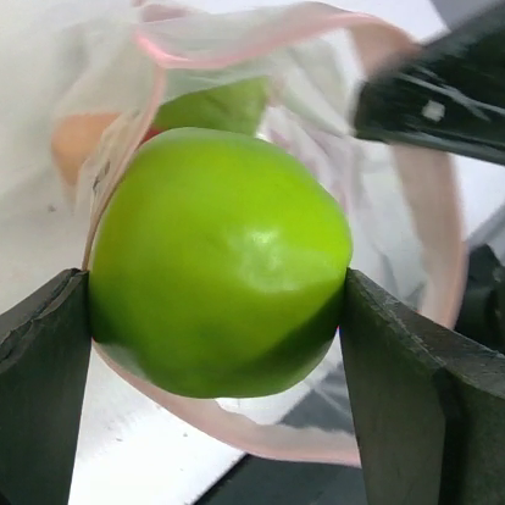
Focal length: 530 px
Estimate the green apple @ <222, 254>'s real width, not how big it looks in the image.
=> ~63mm
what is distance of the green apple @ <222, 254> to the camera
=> ~123mm
